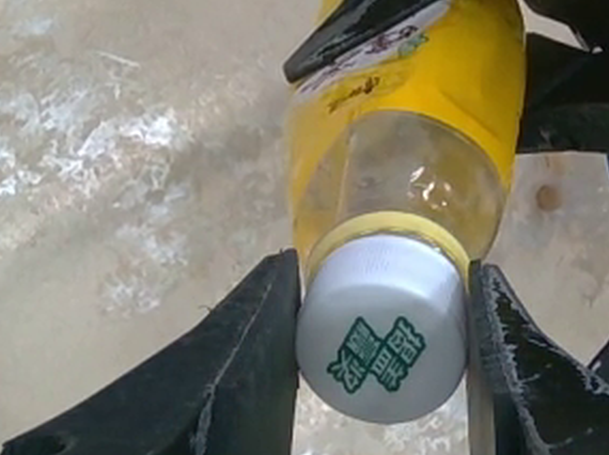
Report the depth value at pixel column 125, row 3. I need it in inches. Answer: around 16.2in
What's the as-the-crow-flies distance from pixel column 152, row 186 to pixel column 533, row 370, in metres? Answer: around 0.326m
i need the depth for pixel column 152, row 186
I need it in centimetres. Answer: around 40.1cm
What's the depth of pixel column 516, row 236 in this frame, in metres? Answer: around 0.465m
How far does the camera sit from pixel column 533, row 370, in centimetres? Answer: around 9.1cm
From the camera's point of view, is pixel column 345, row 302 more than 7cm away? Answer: yes
